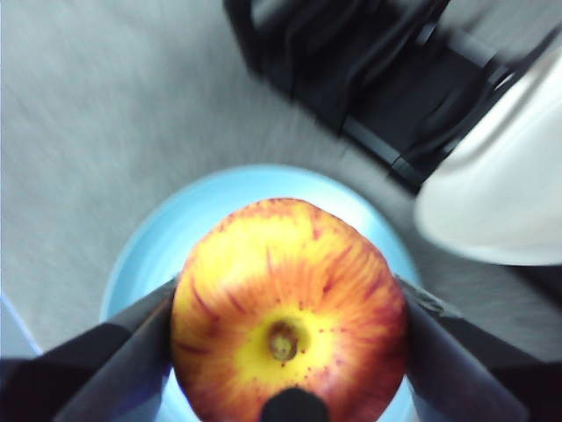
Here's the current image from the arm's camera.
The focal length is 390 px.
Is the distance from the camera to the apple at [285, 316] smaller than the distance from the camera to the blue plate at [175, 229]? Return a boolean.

True

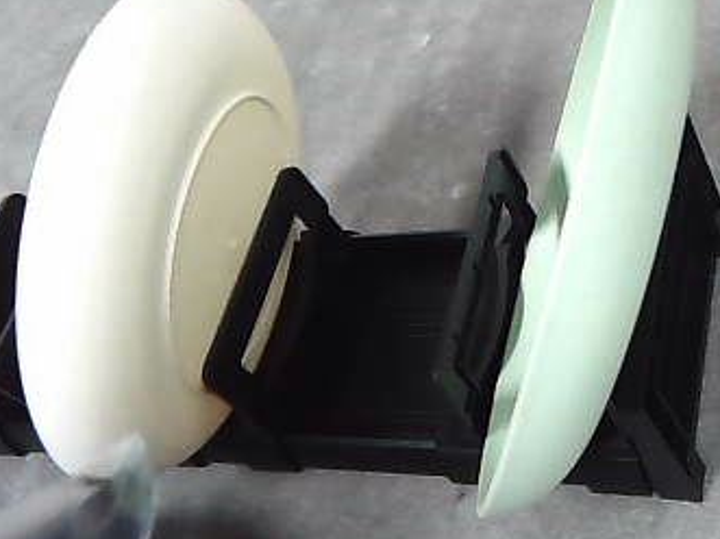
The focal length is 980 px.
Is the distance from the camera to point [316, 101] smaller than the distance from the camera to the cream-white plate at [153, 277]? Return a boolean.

False

